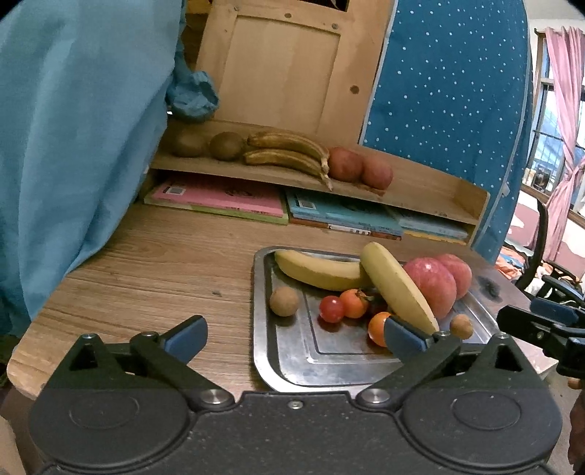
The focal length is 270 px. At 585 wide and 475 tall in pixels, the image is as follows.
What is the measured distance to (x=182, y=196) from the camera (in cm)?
39.5

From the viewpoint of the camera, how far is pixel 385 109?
19.63 inches

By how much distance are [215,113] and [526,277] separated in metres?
1.282

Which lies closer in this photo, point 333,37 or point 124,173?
point 124,173

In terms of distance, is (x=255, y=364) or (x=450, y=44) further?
(x=450, y=44)

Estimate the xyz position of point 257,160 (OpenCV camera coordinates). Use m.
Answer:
(-0.063, -0.154, 0.443)

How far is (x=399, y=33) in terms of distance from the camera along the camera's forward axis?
0.404 metres

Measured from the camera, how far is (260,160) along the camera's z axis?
444 mm

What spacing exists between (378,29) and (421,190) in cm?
37.4

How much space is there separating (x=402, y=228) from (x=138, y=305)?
0.472 metres

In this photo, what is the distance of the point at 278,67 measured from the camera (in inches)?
17.21

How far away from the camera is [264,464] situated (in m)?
0.040

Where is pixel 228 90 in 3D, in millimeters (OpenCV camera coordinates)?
(-127, -309, 447)

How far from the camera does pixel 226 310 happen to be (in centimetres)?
23.2

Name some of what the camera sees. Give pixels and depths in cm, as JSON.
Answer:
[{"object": "blue garment", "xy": [73, 146], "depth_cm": 18.3}, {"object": "metal tray", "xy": [263, 351], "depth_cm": 18.3}, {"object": "wooden shelf", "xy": [421, 190], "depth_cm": 57.4}]

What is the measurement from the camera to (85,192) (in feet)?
0.691

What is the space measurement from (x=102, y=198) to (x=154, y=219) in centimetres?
11.0
